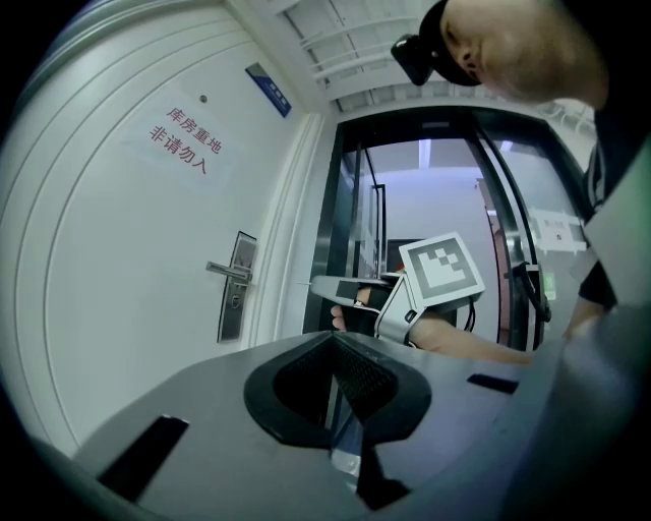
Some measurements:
> At which pixel can you see the lock plate, and how far away, in cm?
(236, 288), 41 centimetres
> Tell me which of the spot at (364, 152) and the spot at (213, 354) sits nearer to the lens.
Depth-wise, of the spot at (364, 152) and the spot at (213, 354), the nearer is the spot at (213, 354).
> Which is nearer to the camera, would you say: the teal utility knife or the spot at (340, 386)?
I don't see any teal utility knife in this image.
> What is the depth value of the spot at (259, 351)? (in cm) Roughly is fine.
The distance from the camera to the spot at (259, 351) is 8 centimetres.
